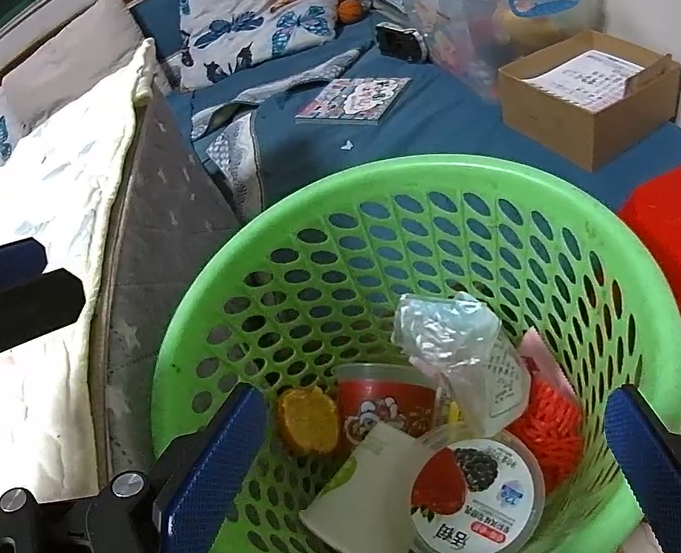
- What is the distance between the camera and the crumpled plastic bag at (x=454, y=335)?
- The depth of the crumpled plastic bag at (x=454, y=335) is 23.7 centimeters.
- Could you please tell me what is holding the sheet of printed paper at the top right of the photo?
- An open cardboard box
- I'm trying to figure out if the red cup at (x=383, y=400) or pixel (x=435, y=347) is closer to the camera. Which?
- Of the red cup at (x=383, y=400) and pixel (x=435, y=347), the camera is closer to pixel (x=435, y=347).
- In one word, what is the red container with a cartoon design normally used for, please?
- Drinking
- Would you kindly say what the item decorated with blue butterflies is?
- A pillow
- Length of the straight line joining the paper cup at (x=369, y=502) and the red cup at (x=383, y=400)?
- The red cup at (x=383, y=400) lies at a distance from the paper cup at (x=369, y=502) of about 8.7 centimeters.
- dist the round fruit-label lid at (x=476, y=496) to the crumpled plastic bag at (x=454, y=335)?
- A straight line from the round fruit-label lid at (x=476, y=496) to the crumpled plastic bag at (x=454, y=335) would be 9.5 centimeters long.
